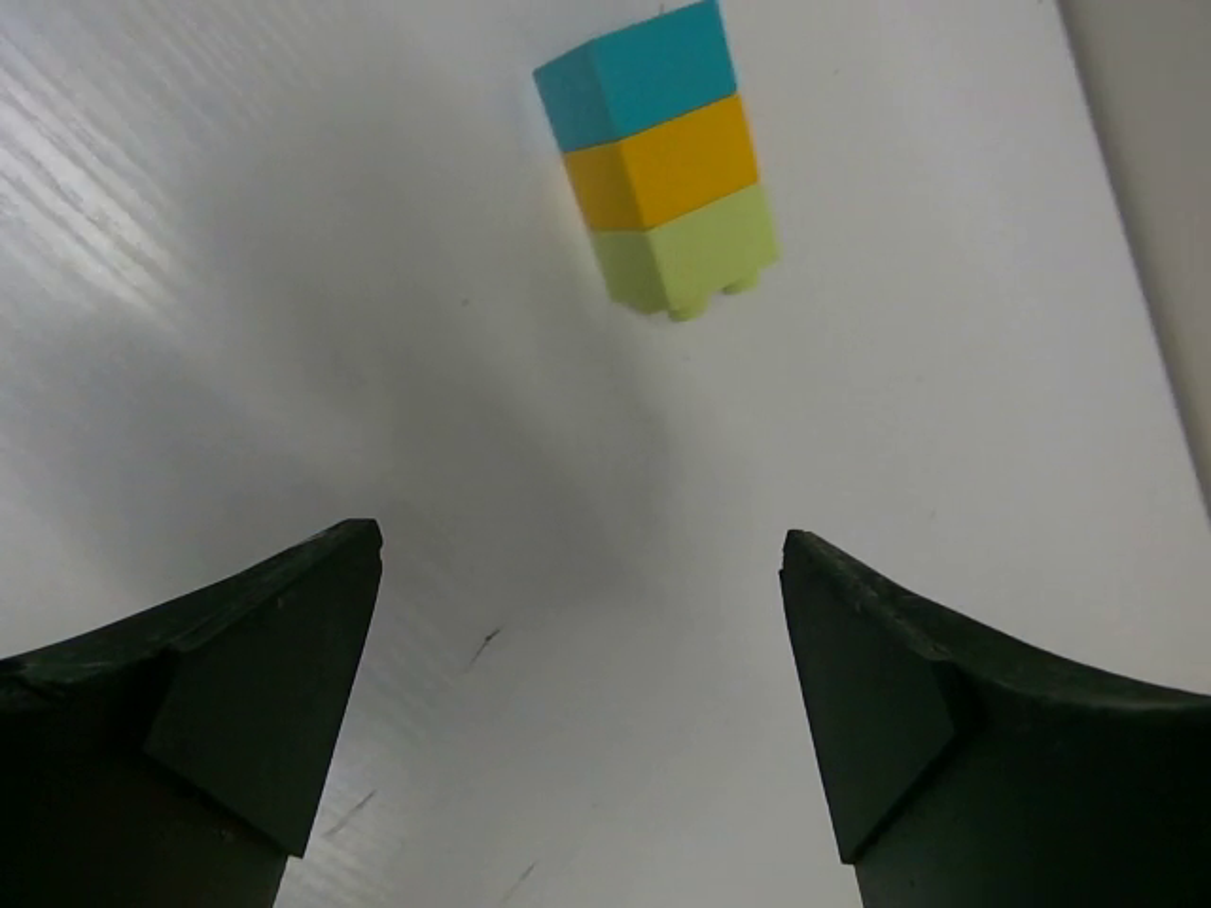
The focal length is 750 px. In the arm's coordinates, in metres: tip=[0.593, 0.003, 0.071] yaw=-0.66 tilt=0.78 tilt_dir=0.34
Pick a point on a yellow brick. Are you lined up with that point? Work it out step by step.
Yellow brick: at (640, 180)
Spot straight below the gripper: (487, 478)
Error right in the image ≈ 0.024 m
Error up in the image ≈ 0.072 m
Image right, in the arm's axes = (cos(yaw), sin(yaw)) = (cos(-0.66), sin(-0.66)) = (0.790, -0.613)
Image up, in the arm's axes = (-sin(yaw), cos(yaw)) = (0.613, 0.790)
Move = error right × image right + error up × image up = 0.024 × (0.790, -0.613) + 0.072 × (0.613, 0.790) = (0.063, 0.042) m
Target = tip + move = (0.593, 0.003) + (0.063, 0.042) = (0.656, 0.045) m
Distance to move = √(0.063² + 0.042²) = 0.076 m
Lined up (within 0.02 m)? 0.076 ≥ 0.02, so no
